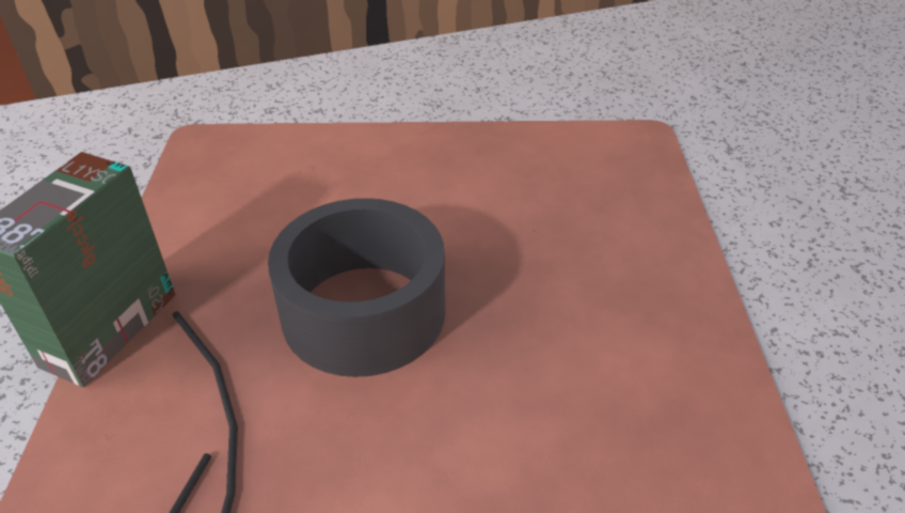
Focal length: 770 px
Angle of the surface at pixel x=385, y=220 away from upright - 0 deg
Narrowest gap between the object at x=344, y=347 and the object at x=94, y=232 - 2.7 inches
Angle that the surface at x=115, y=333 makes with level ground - 90 deg
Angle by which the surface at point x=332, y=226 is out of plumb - 0 deg
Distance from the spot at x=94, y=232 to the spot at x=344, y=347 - 5.5 inches
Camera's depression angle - 43 deg
